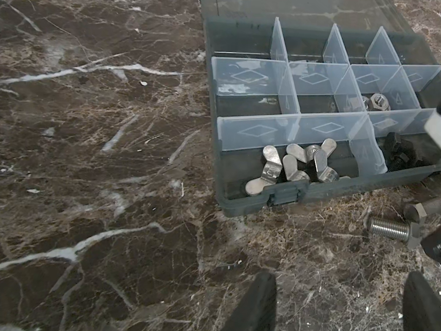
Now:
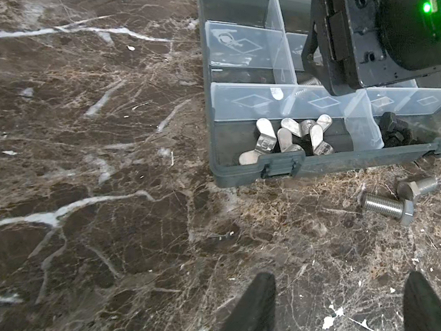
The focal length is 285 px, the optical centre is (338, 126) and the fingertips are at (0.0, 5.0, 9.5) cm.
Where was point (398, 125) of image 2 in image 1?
[402, 145]
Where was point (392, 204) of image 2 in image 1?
[398, 227]
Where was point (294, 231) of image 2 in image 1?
[300, 257]
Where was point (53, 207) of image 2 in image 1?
[72, 242]
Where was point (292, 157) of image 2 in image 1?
[296, 186]
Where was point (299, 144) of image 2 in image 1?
[304, 170]
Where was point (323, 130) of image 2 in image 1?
[328, 155]
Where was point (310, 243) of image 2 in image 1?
[317, 269]
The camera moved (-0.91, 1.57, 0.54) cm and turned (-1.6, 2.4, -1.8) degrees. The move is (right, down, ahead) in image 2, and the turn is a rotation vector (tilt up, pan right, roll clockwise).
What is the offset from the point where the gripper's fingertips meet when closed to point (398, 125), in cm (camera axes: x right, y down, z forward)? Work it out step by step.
Match in image 1: (402, 145)
Lens distortion: small, but non-square pixels can throw off triangulation
Depth by eye ≈ 34.9 cm
Right of the camera = (x - centre x) × depth / focal length = (398 - 338) × 34.9 / 285 = 7.3 cm
Down from the camera = (y - centre y) × depth / focal length = (125 - 126) × 34.9 / 285 = -0.1 cm
Offset = (right, down, depth) - fingertips = (7.3, -0.1, 34.9) - (0.0, 5.0, 9.5) = (7.3, -5.1, 25.4) cm
Between the fingers? no
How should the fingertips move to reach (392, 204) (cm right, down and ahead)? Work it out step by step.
Match in image 1: (398, 227)
Lens distortion: small, but non-square pixels can throw off triangulation
Depth by eye ≈ 28.9 cm
Right of the camera ≈ 5.5 cm
Down from the camera ≈ 7.4 cm
Offset = (right, down, depth) - fingertips = (5.5, 7.4, 28.9) - (0.0, 5.0, 9.5) = (5.5, 2.4, 19.4) cm
Between the fingers? no
